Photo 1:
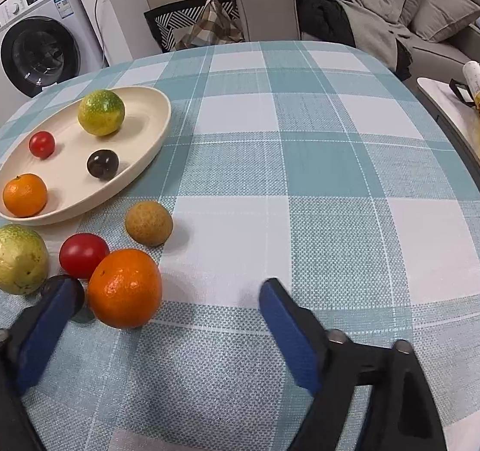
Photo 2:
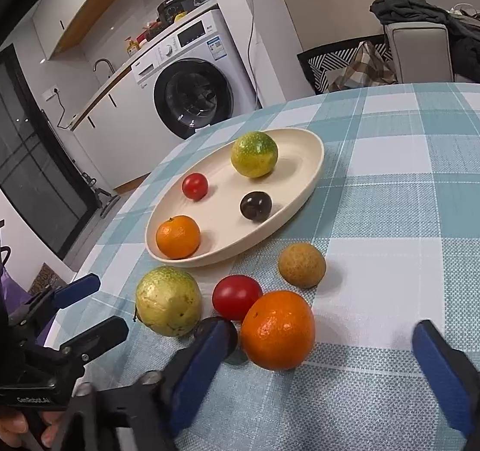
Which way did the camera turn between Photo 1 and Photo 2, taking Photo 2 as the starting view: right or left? right
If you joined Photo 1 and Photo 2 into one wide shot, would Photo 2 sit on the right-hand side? no
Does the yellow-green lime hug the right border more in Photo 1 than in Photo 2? no
